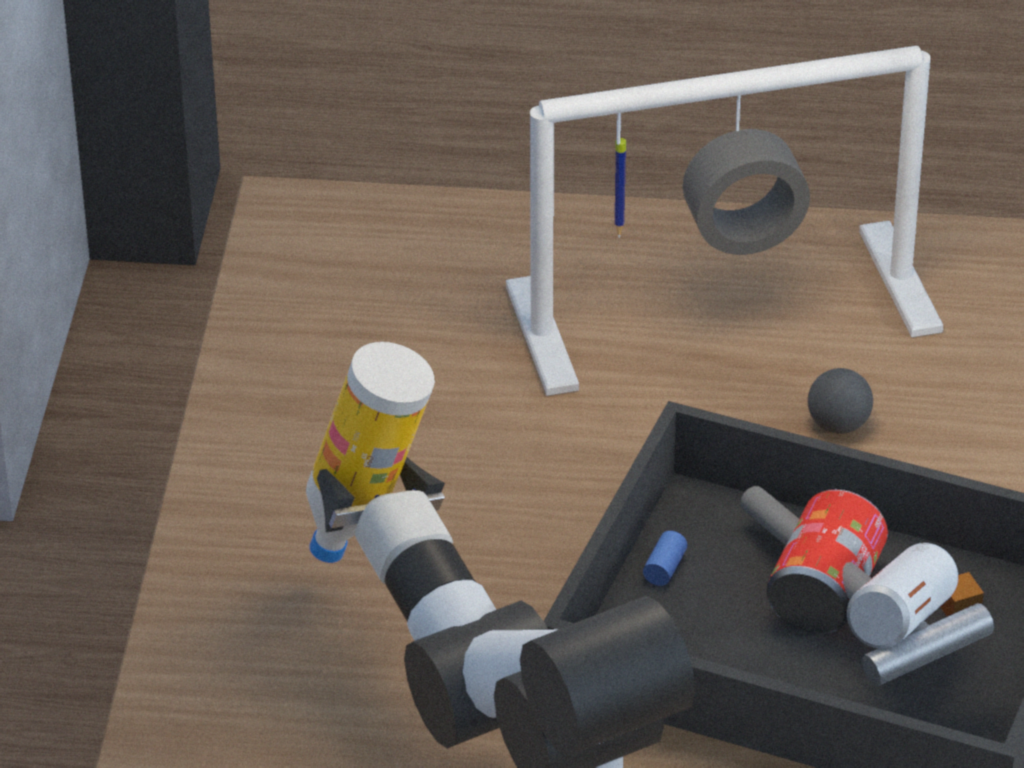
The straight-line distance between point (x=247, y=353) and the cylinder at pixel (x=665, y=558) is 1.6ft.
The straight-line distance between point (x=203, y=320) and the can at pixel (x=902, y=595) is 5.4ft.
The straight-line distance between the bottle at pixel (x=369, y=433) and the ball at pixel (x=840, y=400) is 1.6ft.
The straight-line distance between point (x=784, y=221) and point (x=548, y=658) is 2.5ft.
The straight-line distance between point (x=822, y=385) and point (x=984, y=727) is 1.3ft.
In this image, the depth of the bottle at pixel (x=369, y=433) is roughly 9.8ft.
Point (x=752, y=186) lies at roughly 15.2ft from the camera.
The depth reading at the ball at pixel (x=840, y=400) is 10.7ft.
